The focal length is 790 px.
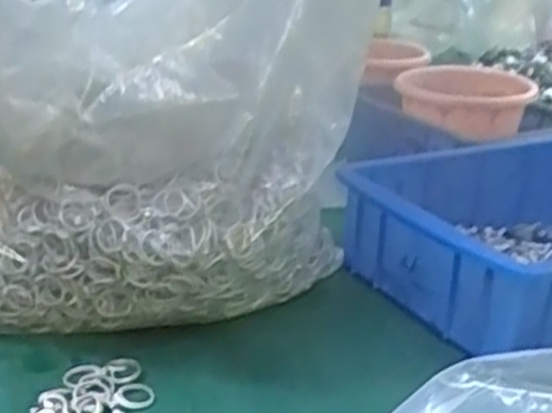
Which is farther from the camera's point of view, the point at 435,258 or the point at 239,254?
the point at 435,258

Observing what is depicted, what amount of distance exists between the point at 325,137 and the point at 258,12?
86 mm

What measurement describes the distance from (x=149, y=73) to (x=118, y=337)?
18.0 centimetres

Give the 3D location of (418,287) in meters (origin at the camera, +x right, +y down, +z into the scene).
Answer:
(0.102, 0.058, 0.572)

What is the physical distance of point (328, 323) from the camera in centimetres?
56.0

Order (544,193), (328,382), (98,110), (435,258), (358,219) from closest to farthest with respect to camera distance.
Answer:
(98,110), (328,382), (435,258), (358,219), (544,193)

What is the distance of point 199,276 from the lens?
468 mm

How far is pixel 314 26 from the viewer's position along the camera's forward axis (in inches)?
19.18

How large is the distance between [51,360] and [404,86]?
515 mm

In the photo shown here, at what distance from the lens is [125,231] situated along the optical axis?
1.478 ft

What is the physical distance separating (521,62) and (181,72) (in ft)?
2.516

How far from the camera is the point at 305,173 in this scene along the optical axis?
48.4cm

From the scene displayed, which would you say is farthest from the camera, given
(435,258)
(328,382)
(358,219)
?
(358,219)

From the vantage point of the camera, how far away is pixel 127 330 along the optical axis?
0.516 meters

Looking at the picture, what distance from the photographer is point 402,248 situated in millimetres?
575

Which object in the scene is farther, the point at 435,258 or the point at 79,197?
the point at 435,258

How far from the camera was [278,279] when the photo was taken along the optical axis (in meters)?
0.528

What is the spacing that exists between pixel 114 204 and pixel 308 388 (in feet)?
0.536

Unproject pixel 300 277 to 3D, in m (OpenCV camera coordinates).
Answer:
(0.018, 0.051, 0.570)

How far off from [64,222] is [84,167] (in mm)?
35

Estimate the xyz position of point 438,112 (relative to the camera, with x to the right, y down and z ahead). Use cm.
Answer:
(16.8, -9.7, 84.3)

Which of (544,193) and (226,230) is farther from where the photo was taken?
(544,193)

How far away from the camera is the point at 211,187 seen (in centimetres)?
46.6
